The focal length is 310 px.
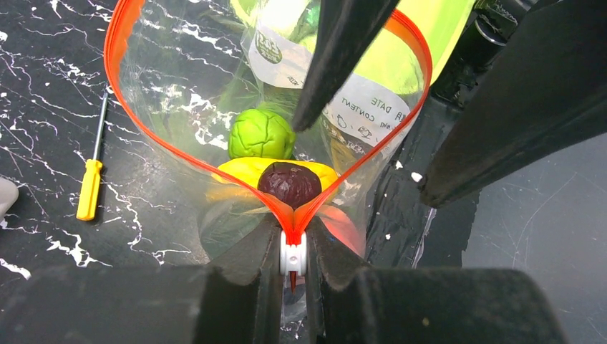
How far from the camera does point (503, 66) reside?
0.329ft

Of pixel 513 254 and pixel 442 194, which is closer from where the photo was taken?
pixel 442 194

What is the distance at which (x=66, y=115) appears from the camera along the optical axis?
377mm

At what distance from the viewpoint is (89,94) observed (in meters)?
0.389

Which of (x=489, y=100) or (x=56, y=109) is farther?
(x=56, y=109)

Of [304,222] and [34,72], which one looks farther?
[34,72]

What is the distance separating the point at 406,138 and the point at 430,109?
62mm

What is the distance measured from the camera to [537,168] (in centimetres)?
42.9

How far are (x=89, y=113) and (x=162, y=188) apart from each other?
13.6 centimetres

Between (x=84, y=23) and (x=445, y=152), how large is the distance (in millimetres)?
508

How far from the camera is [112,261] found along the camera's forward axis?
0.330 metres

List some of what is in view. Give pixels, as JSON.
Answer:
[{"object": "zipper", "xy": [113, 43]}, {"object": "white slider", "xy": [293, 256]}]

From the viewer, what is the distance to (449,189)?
3.92 inches

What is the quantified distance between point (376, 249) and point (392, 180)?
9.3 centimetres

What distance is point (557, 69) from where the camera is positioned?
0.081 meters

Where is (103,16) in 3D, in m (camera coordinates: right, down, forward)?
(-0.273, -0.222, 0.428)

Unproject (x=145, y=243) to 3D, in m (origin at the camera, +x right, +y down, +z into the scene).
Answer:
(-0.168, 0.075, 0.340)

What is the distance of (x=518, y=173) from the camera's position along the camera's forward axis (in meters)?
0.423
